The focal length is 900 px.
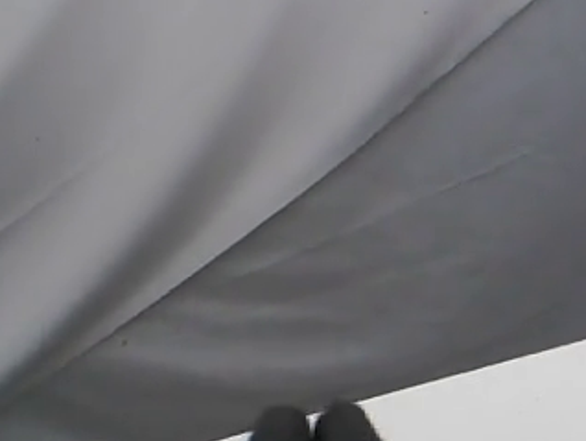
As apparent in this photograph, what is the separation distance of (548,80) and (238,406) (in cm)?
55.1

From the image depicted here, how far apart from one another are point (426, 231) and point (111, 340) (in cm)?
41.2

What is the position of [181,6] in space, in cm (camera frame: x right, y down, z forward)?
(-11.2, -21.5, 93.0)

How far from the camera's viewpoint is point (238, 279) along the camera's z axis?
111.0 centimetres

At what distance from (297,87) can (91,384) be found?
44.7 cm

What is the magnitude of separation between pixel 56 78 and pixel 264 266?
0.334 m

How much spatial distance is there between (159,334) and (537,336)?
497mm

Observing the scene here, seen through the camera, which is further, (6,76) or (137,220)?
(137,220)

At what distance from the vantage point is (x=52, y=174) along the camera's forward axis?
3.222ft

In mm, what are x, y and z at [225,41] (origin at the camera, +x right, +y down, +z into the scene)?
(-70, -186, 958)

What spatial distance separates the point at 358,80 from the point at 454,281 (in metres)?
0.308

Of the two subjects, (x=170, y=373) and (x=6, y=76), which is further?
(x=170, y=373)

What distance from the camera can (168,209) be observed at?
1.027 meters

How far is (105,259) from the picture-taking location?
103.6 cm

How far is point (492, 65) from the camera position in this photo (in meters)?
1.051

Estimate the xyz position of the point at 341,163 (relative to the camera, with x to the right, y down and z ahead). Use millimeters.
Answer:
(57, -66, 1061)

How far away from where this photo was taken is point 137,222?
1.022 metres

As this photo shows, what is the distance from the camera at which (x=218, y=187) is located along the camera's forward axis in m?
1.036

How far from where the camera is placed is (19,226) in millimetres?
1005

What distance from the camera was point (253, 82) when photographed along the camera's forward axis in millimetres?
985

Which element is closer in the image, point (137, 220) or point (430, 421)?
point (430, 421)

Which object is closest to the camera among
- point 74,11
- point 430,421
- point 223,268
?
point 430,421

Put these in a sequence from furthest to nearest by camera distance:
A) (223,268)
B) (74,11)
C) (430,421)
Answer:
(223,268) → (74,11) → (430,421)
